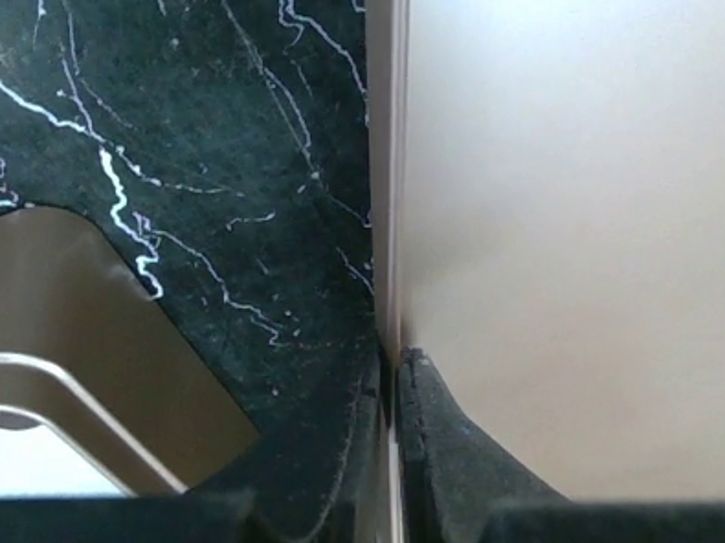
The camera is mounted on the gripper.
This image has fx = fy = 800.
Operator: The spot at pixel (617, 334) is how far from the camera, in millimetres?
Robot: approximately 209 mm
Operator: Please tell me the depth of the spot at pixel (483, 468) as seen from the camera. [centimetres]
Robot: approximately 8.5 cm
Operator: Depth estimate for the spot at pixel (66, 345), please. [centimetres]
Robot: approximately 17.8 cm
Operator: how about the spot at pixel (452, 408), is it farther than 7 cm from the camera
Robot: yes
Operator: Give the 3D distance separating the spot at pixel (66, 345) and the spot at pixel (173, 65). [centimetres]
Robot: approximately 6.6 cm
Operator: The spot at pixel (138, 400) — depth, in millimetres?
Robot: approximately 199 mm
